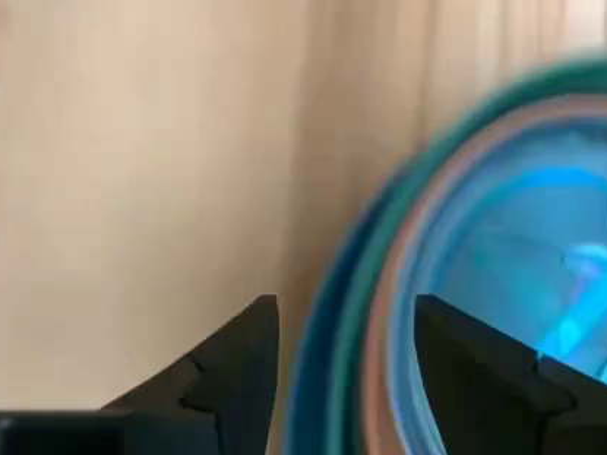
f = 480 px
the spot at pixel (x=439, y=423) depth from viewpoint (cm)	9.2
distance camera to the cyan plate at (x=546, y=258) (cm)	18.5
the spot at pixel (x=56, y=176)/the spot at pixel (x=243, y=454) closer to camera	spot at pixel (x=243, y=454)
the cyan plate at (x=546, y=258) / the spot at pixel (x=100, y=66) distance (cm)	18.2
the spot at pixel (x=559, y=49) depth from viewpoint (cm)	22.2
